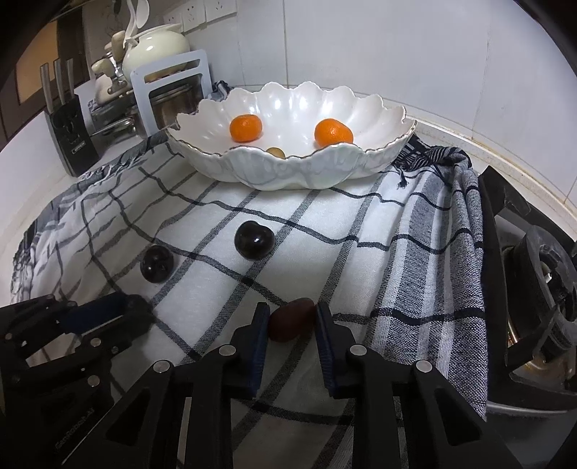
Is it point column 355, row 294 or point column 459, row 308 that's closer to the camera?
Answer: point column 459, row 308
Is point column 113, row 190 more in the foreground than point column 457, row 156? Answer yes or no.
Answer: No
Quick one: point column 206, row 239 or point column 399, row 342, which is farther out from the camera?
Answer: point column 206, row 239
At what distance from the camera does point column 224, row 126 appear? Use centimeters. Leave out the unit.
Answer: 27.9
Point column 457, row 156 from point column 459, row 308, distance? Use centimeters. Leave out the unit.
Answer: 21.0
